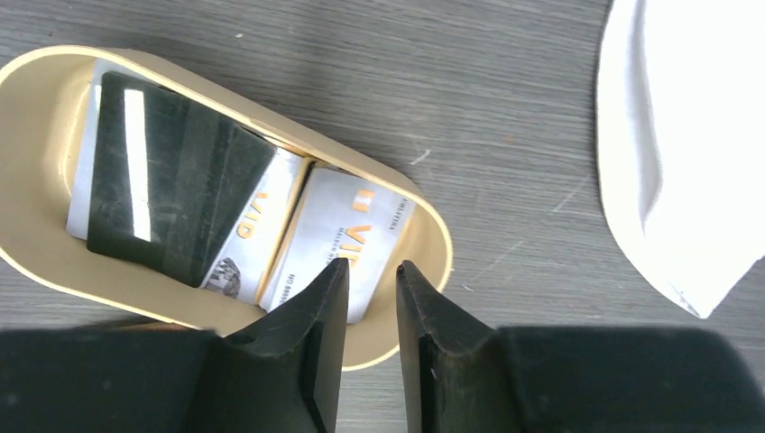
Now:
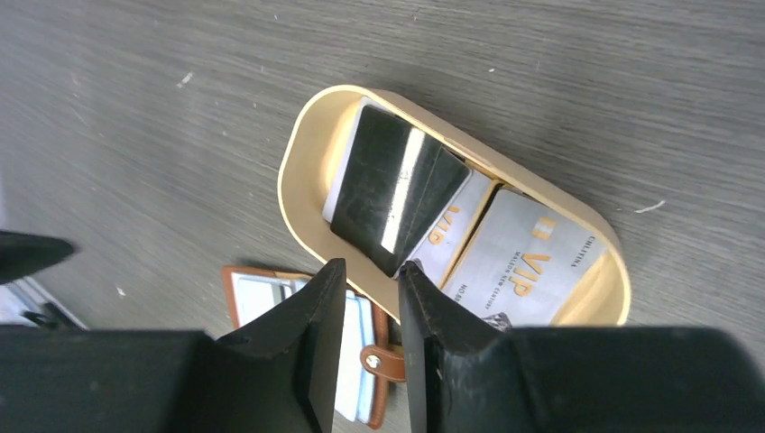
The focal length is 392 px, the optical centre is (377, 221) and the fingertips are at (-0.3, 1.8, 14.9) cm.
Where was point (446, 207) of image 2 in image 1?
[252, 194]
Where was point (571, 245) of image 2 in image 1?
[388, 211]
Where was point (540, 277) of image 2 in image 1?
[364, 246]
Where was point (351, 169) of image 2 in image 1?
[103, 163]
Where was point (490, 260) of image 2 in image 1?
[315, 242]
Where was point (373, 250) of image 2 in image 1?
[165, 261]
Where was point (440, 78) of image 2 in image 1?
[174, 47]
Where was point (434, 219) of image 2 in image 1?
[240, 211]
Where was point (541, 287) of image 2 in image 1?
[365, 255]
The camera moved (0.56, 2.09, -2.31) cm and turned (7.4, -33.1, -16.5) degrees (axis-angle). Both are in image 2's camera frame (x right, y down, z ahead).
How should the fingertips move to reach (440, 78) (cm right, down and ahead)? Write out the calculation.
Match in image 1: (174, 47)
Lens distortion: small
With the camera's turn undone = (174, 47) rotated by (-7.4, 33.1, 16.5) degrees = (460, 103)
Parallax in y = 103 - 78 = 25 px
Pixels from centre = 103 - 221 = -118 px
Depth = (focal length × move down - pixels from centre × move ahead) / parallax = (392 × 2.09 - (-118) × (-2.31)) / 25 = (819.28 - 272.58) / 25 = 546.7 / 25 = 21.9 cm
Right of the camera = (x - centre x) × depth / focal length = (440 - 377) × 21.9 / 392 = 3.5 cm
Down from the camera = (y - centre y) × depth / focal length = (78 - 221) × 21.9 / 392 = -8.0 cm
From the fingertips = (right, down, depth) - fingertips = (3.5, -8.0, 21.9) - (-0.3, 1.8, 14.9) = (3.8, -9.8, 7.0) cm
Is that point where the fingertips would close? no
